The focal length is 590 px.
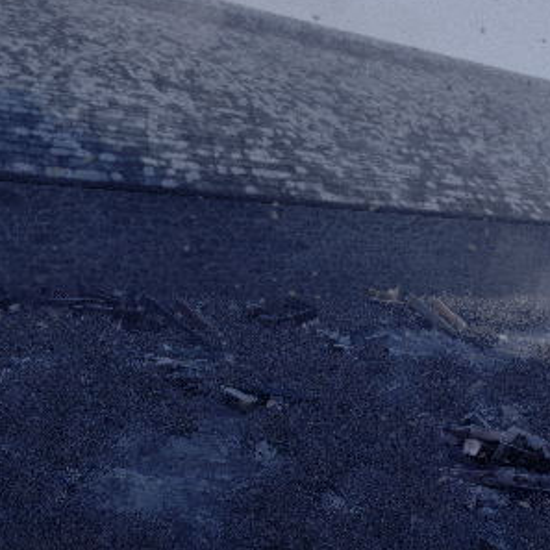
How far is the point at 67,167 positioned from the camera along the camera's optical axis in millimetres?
12224

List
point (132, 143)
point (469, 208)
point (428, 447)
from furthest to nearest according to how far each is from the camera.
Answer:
point (469, 208), point (132, 143), point (428, 447)

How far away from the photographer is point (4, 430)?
5933mm

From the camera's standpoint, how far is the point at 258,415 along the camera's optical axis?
23.2ft

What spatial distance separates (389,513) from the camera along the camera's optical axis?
5.09 meters

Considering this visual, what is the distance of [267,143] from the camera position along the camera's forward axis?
51.2 feet

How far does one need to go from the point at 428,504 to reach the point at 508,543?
0.77 m

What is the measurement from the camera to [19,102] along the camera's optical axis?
505 inches

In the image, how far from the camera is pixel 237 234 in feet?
46.8

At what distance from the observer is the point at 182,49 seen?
56.0 feet

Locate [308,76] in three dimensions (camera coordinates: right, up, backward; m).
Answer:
(1.07, 6.43, -19.17)

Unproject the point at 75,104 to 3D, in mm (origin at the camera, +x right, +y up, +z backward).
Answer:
(-4618, 3932, -13516)

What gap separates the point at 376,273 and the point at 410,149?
15.1 ft

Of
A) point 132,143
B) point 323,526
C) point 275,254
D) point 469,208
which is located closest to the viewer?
point 323,526

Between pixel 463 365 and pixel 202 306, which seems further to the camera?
pixel 202 306

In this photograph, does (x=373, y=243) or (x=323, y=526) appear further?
(x=373, y=243)

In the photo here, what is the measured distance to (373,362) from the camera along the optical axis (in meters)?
9.66

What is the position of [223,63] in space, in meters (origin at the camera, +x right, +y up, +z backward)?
(-1.55, 6.26, -17.46)

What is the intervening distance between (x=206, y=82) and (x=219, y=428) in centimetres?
1165

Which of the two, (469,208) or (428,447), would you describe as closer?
(428,447)

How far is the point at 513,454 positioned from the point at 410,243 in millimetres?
10938

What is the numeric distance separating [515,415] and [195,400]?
14.8 feet

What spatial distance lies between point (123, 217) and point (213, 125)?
3.87m
